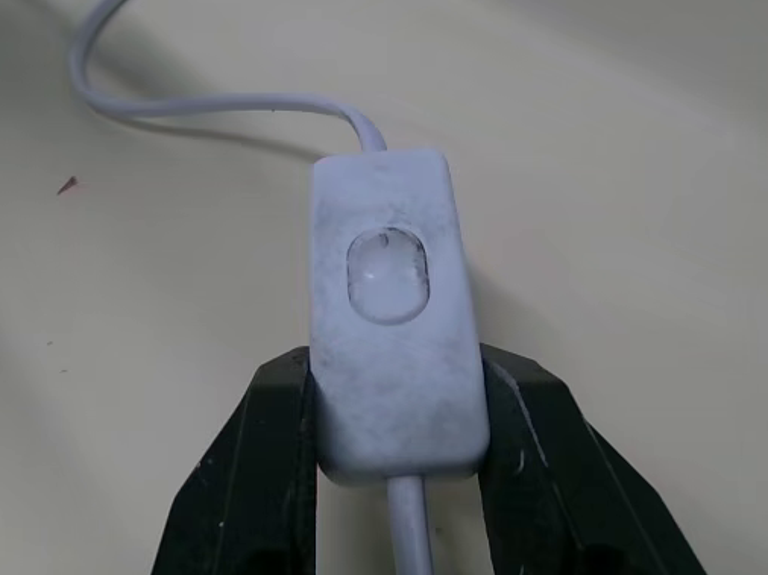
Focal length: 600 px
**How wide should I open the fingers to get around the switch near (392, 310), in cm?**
That'd be about 1.2 cm.

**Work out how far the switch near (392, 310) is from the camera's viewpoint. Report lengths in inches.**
Around 3.4 in.

